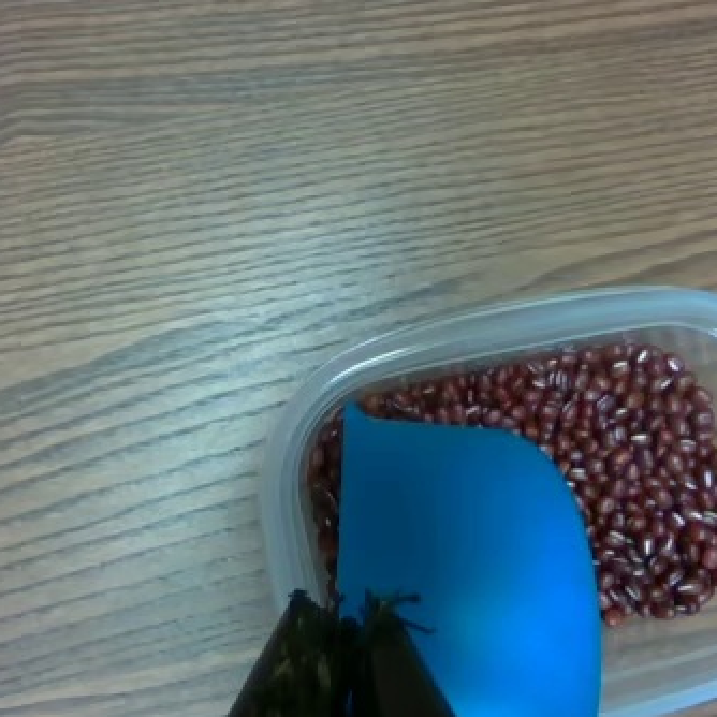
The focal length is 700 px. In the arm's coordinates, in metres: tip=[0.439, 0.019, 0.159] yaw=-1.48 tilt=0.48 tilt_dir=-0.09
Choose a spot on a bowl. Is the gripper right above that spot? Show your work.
Bowl: pixel (681, 662)
Spot straight below the gripper: (322, 511)
Offset right in the picture ~ 0.102 m
Offset up in the picture ~ -0.039 m
Picture right, in the arm's axes = (cos(yaw), sin(yaw)) = (cos(-1.48), sin(-1.48)) = (0.091, -0.996)
Picture up, in the arm's axes = (-sin(yaw), cos(yaw)) = (0.996, 0.091)
Move = offset right * picture right + offset up * picture up = 0.102 * (0.091, -0.996) + (-0.039) * (0.996, 0.091) = (-0.030, -0.105) m
Target = tip + move = (0.439, 0.019) + (-0.030, -0.105) = (0.409, -0.086) m
Distance to move = sqrt((-0.030)**2 + (-0.105)**2) = 0.109 m
Lined up (within 0.02 m)? 0.109 >= 0.02, so no
